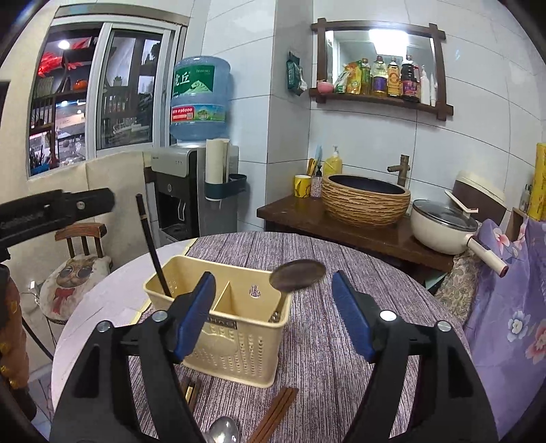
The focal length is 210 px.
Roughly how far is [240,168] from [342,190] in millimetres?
485

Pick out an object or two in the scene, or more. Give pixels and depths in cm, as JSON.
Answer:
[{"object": "purple-clothed table", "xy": [341, 341], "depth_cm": 28.6}]

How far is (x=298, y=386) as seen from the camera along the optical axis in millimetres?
214

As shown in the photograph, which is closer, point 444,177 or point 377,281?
point 377,281

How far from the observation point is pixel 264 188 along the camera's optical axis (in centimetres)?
90.1

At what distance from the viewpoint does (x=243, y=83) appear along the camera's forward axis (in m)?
0.795

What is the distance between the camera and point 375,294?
0.393m

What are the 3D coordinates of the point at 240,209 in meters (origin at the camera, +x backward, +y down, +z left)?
(-1.015, -0.050, 0.162)

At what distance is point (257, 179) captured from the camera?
91.1cm

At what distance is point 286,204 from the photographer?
0.944 metres

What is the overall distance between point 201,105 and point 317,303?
794mm

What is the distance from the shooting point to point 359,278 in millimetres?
448

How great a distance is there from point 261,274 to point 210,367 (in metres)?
0.153

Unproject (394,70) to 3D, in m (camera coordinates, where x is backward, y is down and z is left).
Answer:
(-0.679, -0.708, -0.569)

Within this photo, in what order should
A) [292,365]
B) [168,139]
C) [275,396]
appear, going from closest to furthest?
[275,396] → [292,365] → [168,139]

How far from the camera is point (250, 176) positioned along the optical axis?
92.3 centimetres

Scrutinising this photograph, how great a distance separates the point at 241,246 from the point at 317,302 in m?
0.266

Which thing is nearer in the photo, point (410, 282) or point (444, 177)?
point (410, 282)
